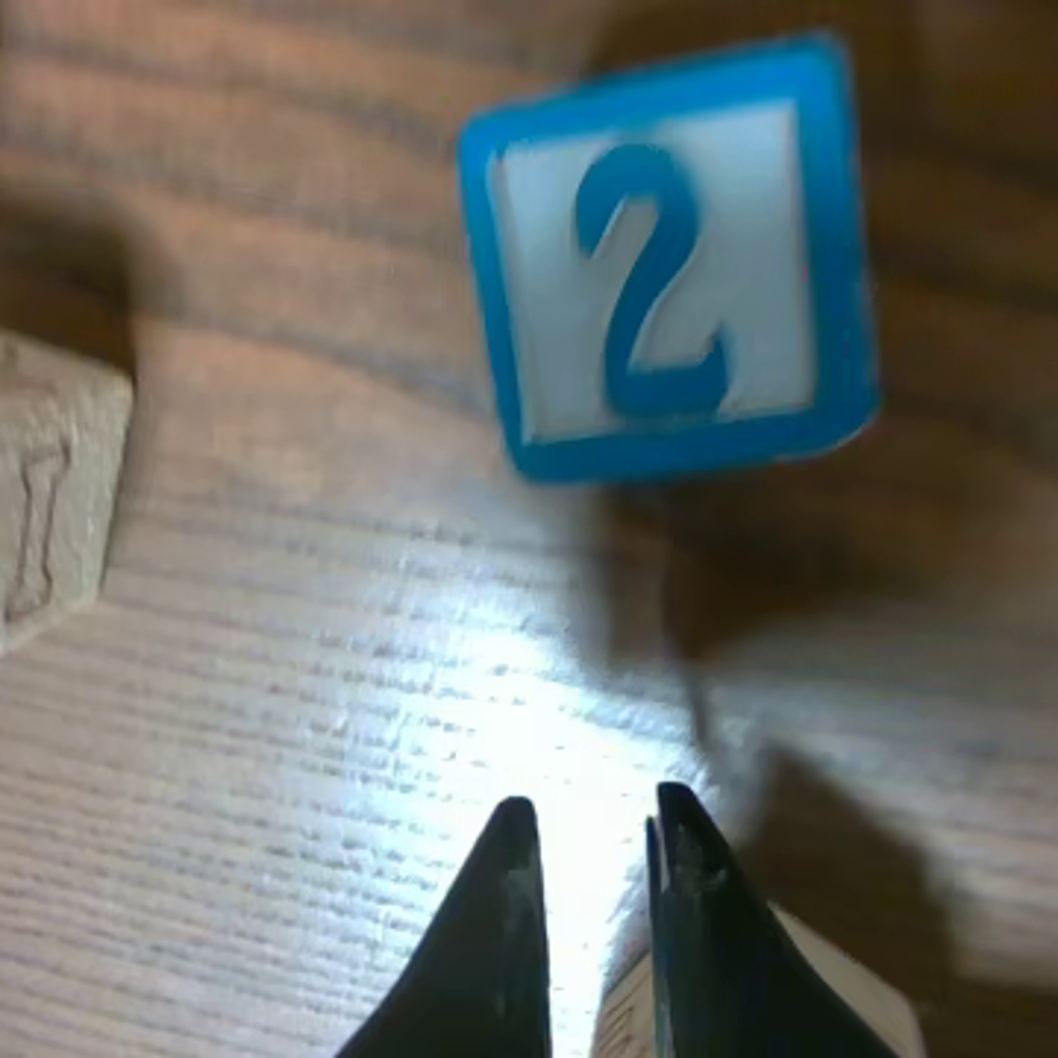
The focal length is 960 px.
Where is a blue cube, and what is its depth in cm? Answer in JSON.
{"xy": [659, 186], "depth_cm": 7.1}
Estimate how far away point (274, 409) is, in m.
0.114
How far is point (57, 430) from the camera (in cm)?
10.3
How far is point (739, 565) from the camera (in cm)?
10.9
